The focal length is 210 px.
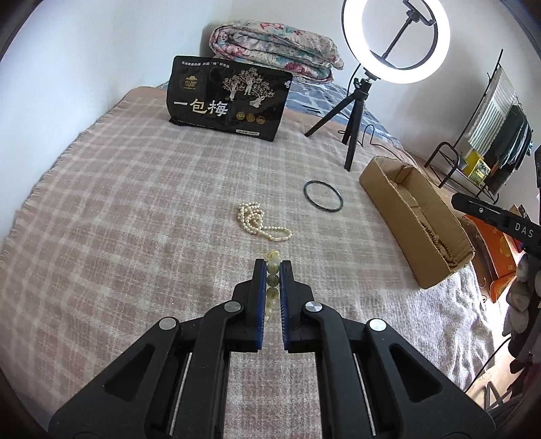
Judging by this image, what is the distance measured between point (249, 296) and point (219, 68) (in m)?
0.387

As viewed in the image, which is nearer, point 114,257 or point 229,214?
point 114,257

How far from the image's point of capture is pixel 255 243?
242mm

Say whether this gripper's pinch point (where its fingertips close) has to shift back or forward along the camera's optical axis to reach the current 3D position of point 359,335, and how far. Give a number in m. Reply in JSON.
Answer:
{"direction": "back", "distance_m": 0.071}

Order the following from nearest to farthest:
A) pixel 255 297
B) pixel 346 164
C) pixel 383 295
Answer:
pixel 255 297, pixel 383 295, pixel 346 164

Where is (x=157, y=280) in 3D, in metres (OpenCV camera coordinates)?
(-0.115, 0.069, 0.182)

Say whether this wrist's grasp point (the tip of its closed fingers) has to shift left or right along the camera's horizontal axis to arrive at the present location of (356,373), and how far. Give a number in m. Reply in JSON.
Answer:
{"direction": "right", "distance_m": 0.024}

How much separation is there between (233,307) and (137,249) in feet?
0.591

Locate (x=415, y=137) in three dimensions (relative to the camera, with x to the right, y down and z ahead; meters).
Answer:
(1.492, -0.780, 1.669)

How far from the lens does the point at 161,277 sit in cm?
18.5

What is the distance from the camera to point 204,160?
1.033 feet

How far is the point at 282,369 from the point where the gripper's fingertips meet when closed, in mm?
117

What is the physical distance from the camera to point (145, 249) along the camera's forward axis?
0.197 meters

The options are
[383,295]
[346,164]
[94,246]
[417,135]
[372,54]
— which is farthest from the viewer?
[417,135]

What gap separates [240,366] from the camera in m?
0.151

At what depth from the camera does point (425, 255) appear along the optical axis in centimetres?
24.6

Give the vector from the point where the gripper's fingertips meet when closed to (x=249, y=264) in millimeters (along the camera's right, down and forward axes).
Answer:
(-24, 22, 94)

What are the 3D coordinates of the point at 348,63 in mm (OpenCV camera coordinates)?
(612, -1189, 1260)

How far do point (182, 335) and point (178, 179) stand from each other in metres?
0.255

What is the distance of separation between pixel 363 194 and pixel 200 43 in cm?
109.0

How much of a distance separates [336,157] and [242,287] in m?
0.418

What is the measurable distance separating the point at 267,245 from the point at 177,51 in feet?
2.846

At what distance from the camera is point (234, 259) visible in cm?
22.2

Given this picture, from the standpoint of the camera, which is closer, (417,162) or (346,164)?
(346,164)

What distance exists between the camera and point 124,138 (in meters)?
0.303

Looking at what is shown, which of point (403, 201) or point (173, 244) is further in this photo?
point (403, 201)

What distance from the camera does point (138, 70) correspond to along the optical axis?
41.5cm
